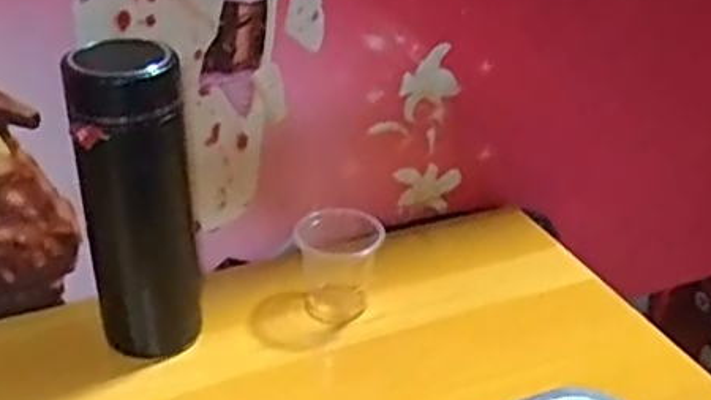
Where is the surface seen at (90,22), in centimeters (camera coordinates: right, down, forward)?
(-19.3, -12.9, 65.7)

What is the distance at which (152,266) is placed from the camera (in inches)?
25.40

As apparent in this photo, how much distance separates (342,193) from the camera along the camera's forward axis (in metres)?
0.812

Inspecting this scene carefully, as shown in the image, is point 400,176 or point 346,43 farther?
point 400,176

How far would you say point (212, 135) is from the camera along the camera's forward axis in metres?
0.732

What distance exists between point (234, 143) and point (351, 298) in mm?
160

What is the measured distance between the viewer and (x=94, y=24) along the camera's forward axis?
65.8 cm

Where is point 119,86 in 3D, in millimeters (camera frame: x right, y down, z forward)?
(-153, -74, 585)

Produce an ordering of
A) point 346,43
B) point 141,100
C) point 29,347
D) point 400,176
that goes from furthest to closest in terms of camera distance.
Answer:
point 400,176 > point 346,43 > point 29,347 > point 141,100

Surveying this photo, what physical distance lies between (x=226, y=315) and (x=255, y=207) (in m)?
0.104

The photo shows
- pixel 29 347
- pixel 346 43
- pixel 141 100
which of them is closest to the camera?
pixel 141 100

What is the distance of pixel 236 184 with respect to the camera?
75.7cm

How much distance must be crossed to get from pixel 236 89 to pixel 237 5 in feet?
0.218

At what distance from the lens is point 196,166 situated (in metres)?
0.737

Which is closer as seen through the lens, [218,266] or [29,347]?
[29,347]

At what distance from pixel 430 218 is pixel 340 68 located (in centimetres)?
18.6

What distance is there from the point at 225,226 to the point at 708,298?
102.0cm

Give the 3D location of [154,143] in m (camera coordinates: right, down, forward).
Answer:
(-0.136, -0.038, 0.608)

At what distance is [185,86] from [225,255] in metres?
0.154

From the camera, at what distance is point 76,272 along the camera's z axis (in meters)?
0.717

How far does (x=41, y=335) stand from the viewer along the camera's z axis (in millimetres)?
704

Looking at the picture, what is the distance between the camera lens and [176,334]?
677 mm

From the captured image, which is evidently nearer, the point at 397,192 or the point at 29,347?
the point at 29,347
